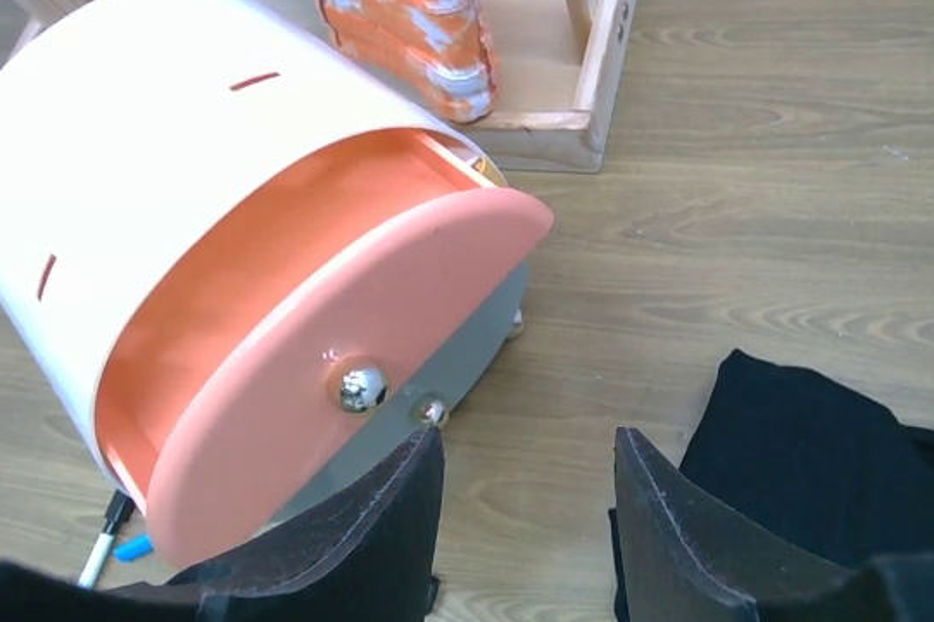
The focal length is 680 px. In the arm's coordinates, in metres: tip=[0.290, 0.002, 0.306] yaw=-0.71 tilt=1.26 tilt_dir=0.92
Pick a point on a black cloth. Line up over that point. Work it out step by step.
Black cloth: pixel (895, 472)
Where the gripper would land: (642, 558)
Offset right in the image ≈ 0.148 m
Offset up in the image ≈ 0.038 m
Image right, in the arm's axes = (cos(yaw), sin(yaw)) = (cos(-0.71), sin(-0.71)) = (0.758, -0.652)
Image up, in the arm's axes = (-sin(yaw), cos(yaw)) = (0.652, 0.758)
Move = offset right · image right + offset up · image up = 0.148 · (0.758, -0.652) + 0.038 · (0.652, 0.758) = (0.137, -0.068) m
Goal = tip + move = (0.290, 0.002) + (0.137, -0.068) = (0.427, -0.066) m
Length of the move = √(0.137² + (-0.068)²) = 0.153 m
Lined up to begin with (within 0.02 m)? 0.153 ≥ 0.02, so no
